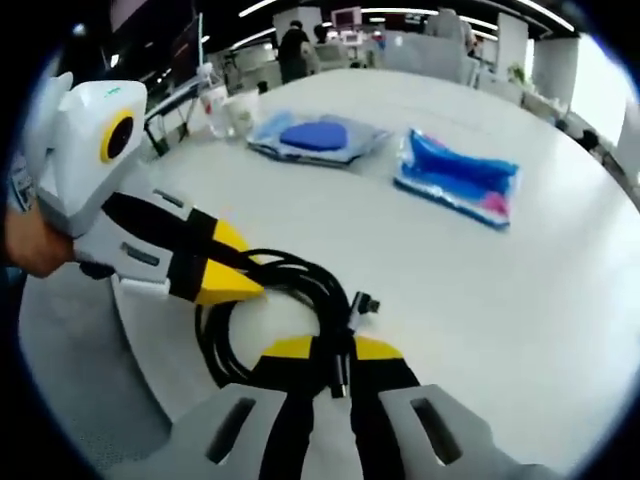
Operator: Checking: how far is the point at (442, 192) from my camera right now in inches?
Robot: 7.2
Operator: Give me the depth of the point at (263, 179). [inches]
Robot: 9.5
Operator: Tell me which of the point at (277, 352) and the point at (325, 153) is more distant from the lens.
Robot: point at (325, 153)
Operator: Find the depth of the point at (233, 197). [inches]
Robot: 9.0
Operator: I need the depth offset of the point at (256, 299) relative to the point at (449, 375), please. [inches]
Robot: 2.0
